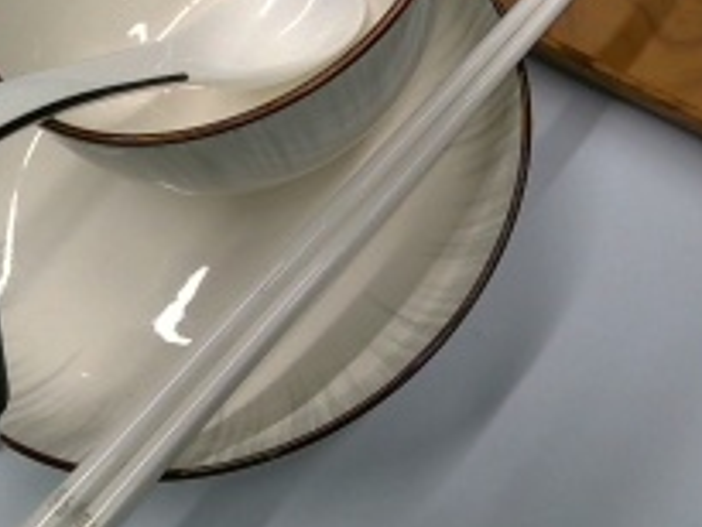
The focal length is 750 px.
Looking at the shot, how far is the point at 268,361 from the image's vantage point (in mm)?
197

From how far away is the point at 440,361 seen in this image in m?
0.197

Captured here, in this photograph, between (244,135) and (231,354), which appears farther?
(231,354)

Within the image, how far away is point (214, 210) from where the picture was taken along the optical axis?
21.8 centimetres

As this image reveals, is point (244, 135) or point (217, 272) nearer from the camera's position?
point (244, 135)

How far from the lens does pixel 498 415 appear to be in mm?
190

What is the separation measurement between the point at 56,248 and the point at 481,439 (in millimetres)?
136

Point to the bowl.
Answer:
(207, 1)

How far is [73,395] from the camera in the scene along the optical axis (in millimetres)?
199

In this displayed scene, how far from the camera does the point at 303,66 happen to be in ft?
0.665

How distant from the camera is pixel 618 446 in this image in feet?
0.597

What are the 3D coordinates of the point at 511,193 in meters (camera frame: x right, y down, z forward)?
(0.037, -0.016, 0.176)

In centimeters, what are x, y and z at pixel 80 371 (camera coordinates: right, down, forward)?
(-7.6, 3.0, 20.5)

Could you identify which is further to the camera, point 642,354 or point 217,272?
point 217,272

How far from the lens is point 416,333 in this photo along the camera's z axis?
0.175 m

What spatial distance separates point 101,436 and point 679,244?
156 millimetres

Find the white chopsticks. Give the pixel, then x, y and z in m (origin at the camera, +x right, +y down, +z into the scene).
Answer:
[327, 258], at (-0.006, -0.001, 0.185)

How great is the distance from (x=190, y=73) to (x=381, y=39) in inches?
2.11

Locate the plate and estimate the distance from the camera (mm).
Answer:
(104,343), 208 mm
